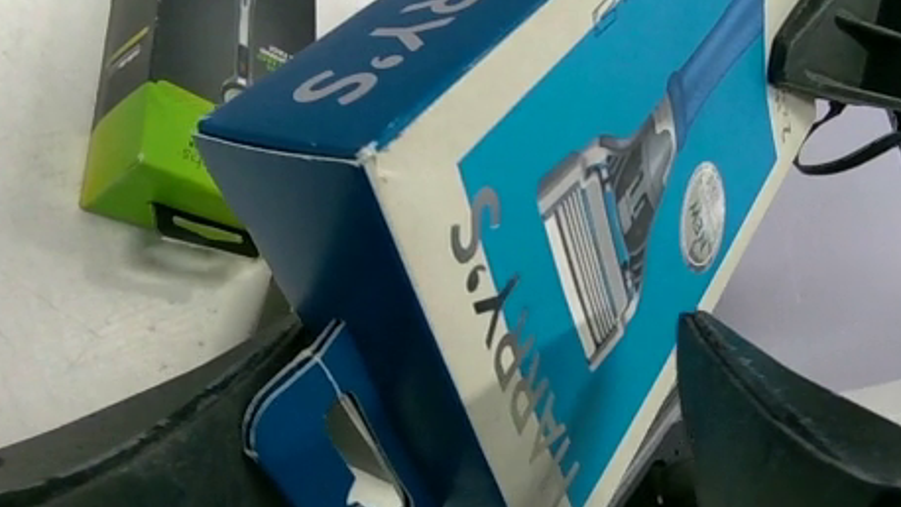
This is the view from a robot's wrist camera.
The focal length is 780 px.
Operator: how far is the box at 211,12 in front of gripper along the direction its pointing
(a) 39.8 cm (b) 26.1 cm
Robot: b
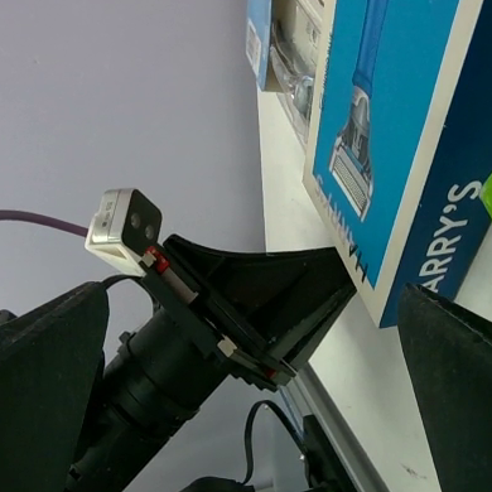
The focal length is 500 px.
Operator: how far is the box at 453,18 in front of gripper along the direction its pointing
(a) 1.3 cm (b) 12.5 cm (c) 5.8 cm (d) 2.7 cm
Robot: c
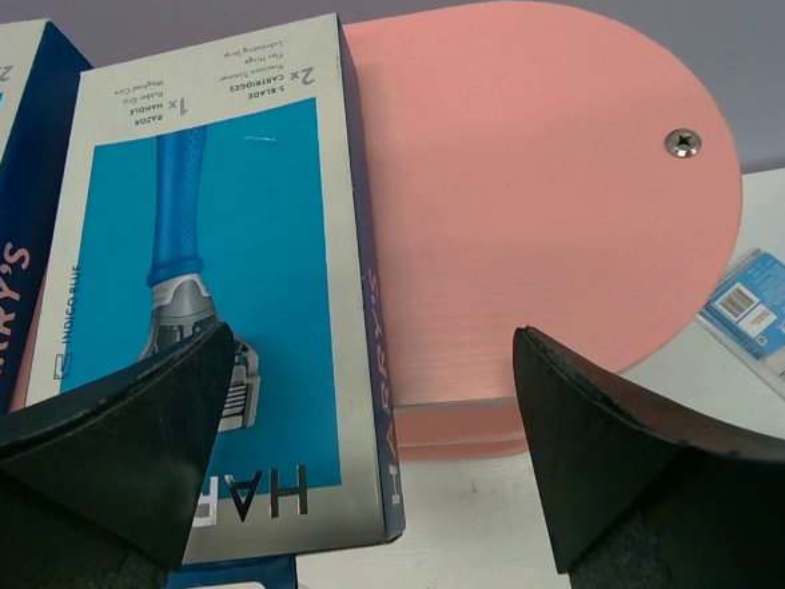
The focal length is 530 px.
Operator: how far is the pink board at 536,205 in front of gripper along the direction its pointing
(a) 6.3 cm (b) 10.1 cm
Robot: a
